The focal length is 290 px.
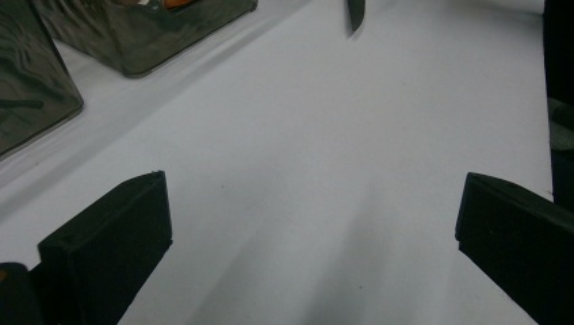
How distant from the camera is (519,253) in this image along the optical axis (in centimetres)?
6.9

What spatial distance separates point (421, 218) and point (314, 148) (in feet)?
0.230

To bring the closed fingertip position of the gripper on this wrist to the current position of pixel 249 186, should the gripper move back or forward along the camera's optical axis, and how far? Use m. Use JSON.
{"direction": "forward", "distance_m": 0.041}

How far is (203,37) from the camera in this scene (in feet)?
0.754

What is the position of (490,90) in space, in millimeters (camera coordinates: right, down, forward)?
(168, -60, 241)

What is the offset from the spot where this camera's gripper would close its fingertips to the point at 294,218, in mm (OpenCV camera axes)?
(-6, 20, 33)

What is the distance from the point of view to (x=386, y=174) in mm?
171

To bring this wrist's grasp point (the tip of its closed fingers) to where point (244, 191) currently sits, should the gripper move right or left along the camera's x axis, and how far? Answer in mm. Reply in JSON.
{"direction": "left", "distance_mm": 32}

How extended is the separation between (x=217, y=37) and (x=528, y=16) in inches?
14.66

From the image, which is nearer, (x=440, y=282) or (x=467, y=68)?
(x=440, y=282)

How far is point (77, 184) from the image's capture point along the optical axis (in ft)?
0.468

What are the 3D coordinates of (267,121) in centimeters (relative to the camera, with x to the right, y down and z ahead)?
(-1.2, -2.6, 18.6)

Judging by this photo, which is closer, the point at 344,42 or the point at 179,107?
the point at 179,107

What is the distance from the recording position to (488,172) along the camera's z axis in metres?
0.182

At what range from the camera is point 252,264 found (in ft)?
0.425

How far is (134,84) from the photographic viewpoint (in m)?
0.192

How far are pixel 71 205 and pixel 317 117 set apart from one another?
143mm

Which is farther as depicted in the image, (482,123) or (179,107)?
(482,123)

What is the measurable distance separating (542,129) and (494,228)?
200 mm

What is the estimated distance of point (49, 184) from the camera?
5.54 inches

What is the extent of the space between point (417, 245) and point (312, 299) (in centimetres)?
6.1

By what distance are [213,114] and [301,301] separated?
119 mm

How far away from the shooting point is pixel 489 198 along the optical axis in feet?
0.248

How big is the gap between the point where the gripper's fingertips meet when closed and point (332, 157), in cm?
6.3

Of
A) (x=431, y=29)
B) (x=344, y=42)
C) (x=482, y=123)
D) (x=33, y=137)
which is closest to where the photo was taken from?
(x=33, y=137)

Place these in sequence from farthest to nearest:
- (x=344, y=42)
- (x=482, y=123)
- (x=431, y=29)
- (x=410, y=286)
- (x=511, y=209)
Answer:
(x=431, y=29), (x=344, y=42), (x=482, y=123), (x=410, y=286), (x=511, y=209)

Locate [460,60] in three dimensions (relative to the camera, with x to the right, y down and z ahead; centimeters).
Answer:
(15.8, -9.3, 26.6)
